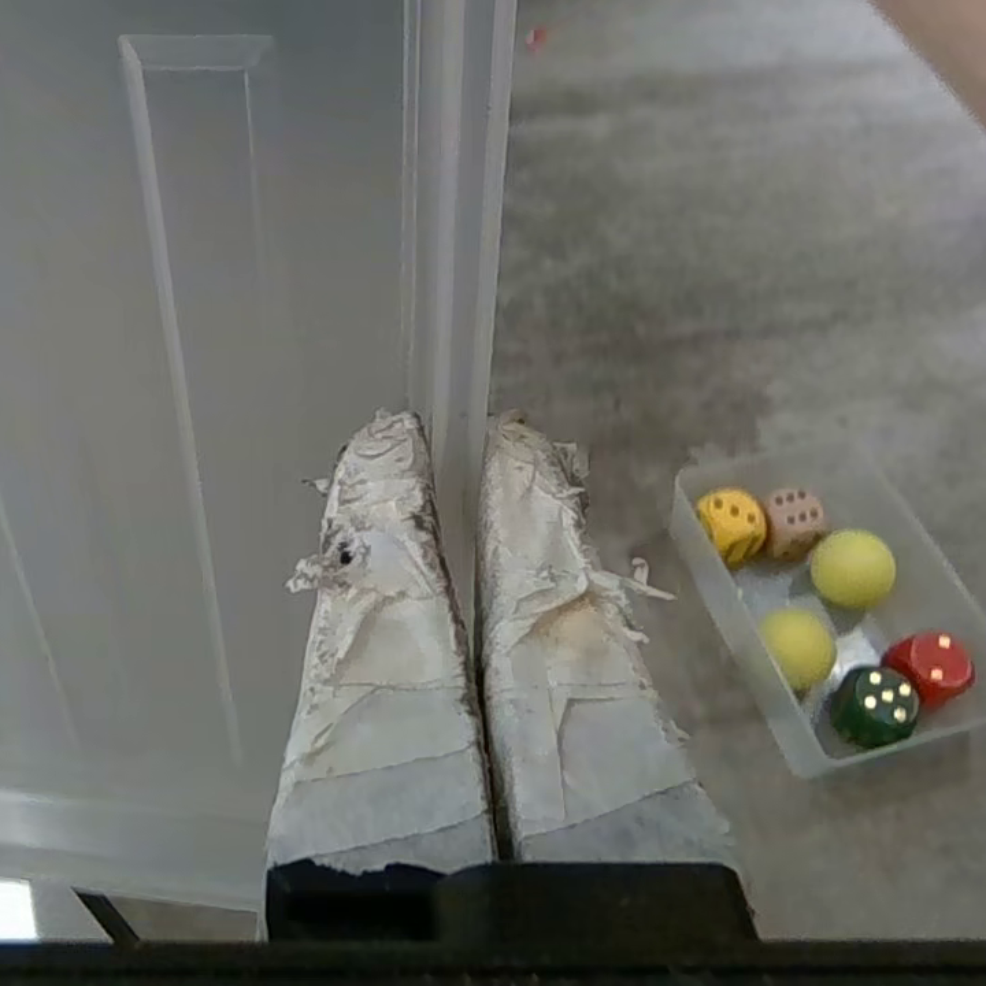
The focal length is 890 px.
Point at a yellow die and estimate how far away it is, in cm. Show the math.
Pixel: (733, 518)
Endpoints: (716, 490), (754, 554)
Size in the image = sqrt((754 - 716)**2 + (554 - 490)**2) = 74 px
Physical size ~ 6.4 cm
Distance = focal length * physical size / size in the image = 890 * 6.4 / 74 = 77.0 cm
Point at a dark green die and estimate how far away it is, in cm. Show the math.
Pixel: (873, 696)
Endpoints: (875, 667), (875, 747)
Size in the image = 747 - 667 = 80 px
Physical size ~ 5.9 cm
Distance = focal length * physical size / size in the image = 890 * 5.9 / 80 = 65.6 cm
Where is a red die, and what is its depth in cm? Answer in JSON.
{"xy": [927, 655], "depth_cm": 67.7}
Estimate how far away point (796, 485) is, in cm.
76.9
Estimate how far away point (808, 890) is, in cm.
63.6
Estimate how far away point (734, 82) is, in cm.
118.8
